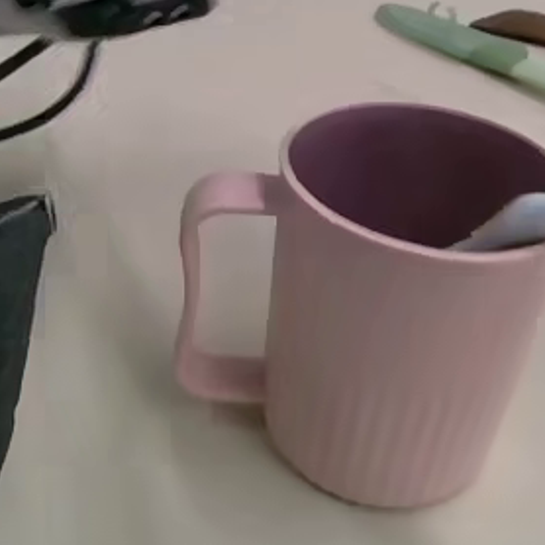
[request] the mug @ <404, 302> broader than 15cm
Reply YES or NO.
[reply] NO
